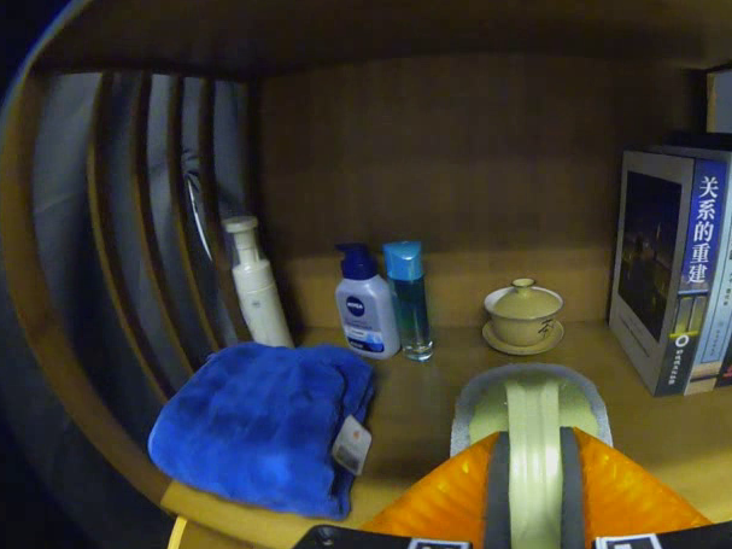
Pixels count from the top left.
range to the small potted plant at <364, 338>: no small potted plant in view
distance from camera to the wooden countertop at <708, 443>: 20 cm
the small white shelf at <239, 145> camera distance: not found
